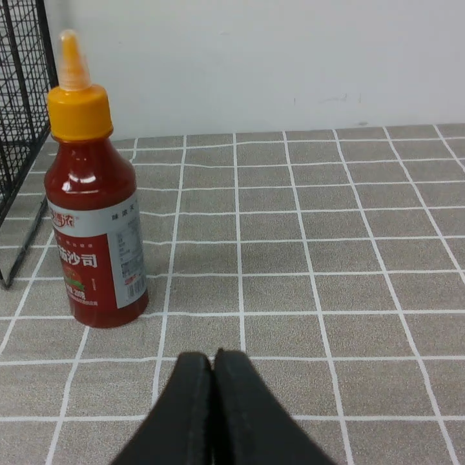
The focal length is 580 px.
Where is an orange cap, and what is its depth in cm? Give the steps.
Location: (79, 101)
Endpoints: (67, 29), (83, 140)
Apparent size = sqrt((83 - 67)^2 + (140 - 29)^2) = 112 px
True size: about 5.4 cm
Distance from the camera = focal length * true size / apparent size = 580 * 5.4 / 112 = 28.0 cm
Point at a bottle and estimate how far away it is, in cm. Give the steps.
Location: (90, 175)
Endpoints: (72, 31), (106, 327)
Apparent size = sqrt((106 - 72)^2 + (327 - 31)^2) = 298 px
True size: about 17.4 cm
Distance from the camera = focal length * true size / apparent size = 580 * 17.4 / 298 = 33.9 cm
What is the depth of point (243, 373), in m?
0.10
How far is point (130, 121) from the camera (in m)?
0.59
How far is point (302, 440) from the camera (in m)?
0.08
